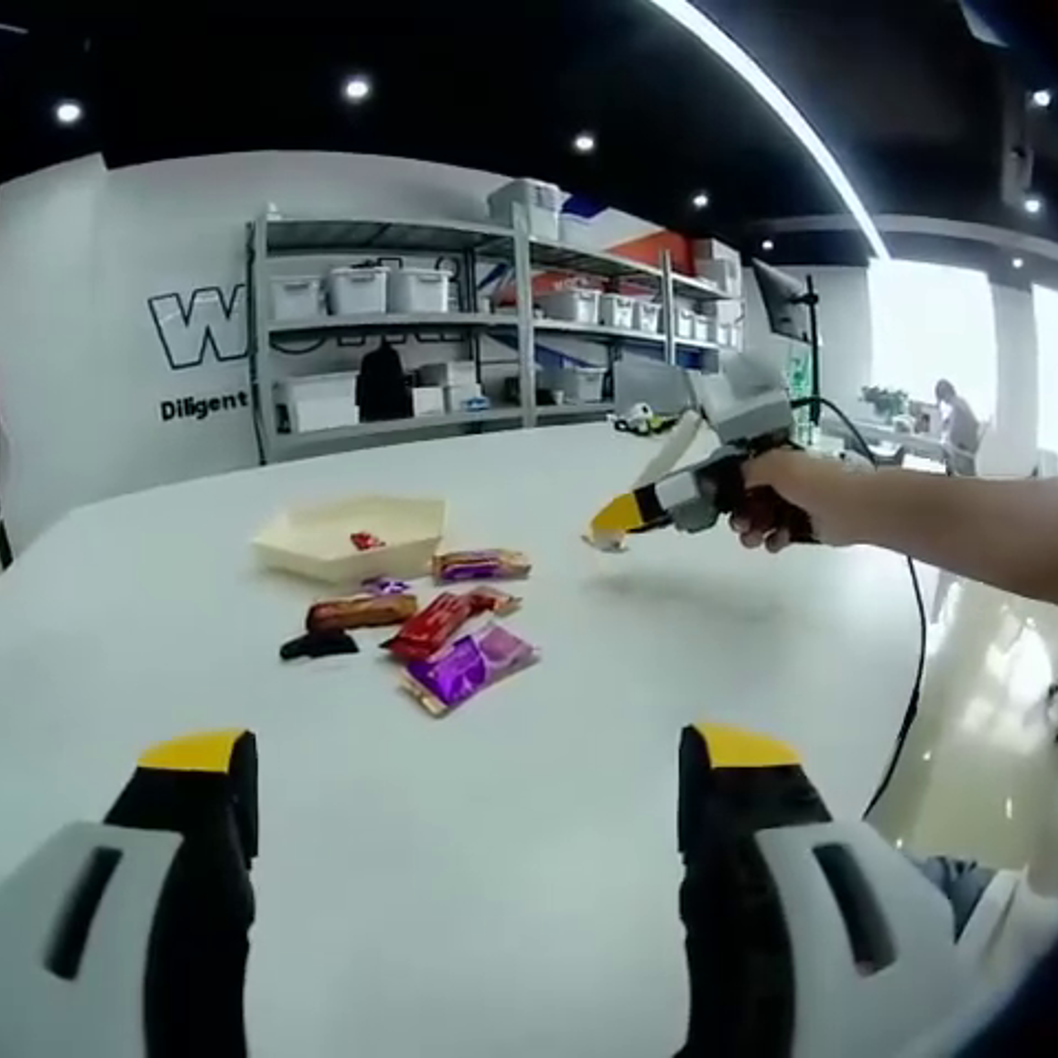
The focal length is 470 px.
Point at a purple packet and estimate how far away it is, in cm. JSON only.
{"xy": [486, 655], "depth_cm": 27.5}
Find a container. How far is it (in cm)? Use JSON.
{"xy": [353, 287], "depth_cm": 199.5}
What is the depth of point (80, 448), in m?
1.90
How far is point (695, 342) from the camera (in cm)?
344.1
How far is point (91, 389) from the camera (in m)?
1.86
